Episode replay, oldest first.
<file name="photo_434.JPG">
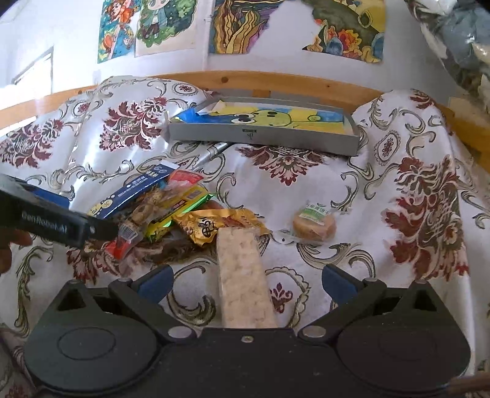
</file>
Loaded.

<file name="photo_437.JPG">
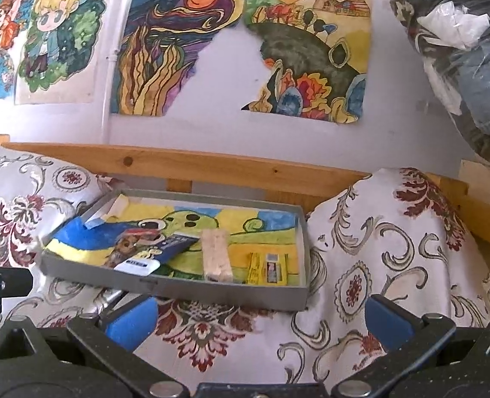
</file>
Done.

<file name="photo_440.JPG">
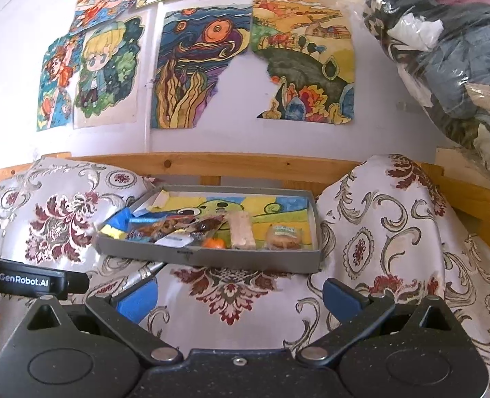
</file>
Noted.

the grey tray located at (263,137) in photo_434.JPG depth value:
37.1 cm
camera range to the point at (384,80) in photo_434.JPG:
50.5 cm
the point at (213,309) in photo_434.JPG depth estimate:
17.0 cm
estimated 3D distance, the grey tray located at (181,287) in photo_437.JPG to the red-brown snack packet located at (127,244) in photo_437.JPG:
13.1 cm
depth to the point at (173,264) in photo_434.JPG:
20.7 cm
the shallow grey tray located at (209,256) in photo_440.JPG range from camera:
33.7 cm
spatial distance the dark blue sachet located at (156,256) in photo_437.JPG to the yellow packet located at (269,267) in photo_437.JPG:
14.5 cm
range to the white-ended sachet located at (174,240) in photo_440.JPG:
34.8 cm
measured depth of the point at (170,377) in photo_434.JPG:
3.8 cm
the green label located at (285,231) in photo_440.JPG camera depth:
34.9 cm
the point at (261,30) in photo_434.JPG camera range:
52.8 cm
